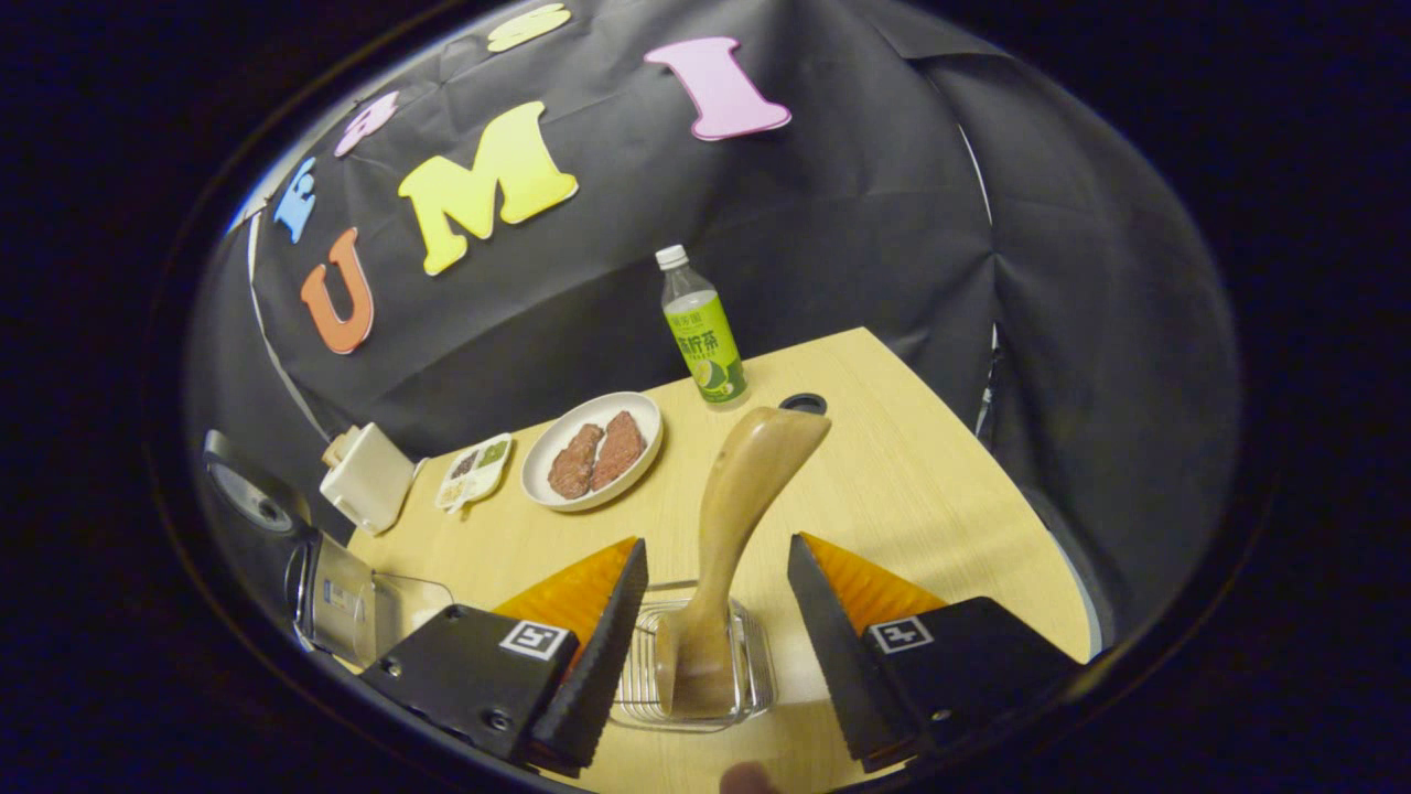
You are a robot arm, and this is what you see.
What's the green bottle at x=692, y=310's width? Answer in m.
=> 0.057m
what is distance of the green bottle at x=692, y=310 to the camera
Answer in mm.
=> 344mm
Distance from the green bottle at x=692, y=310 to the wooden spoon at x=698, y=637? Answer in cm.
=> 31.5cm
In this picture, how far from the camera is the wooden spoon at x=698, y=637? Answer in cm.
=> 11.0cm
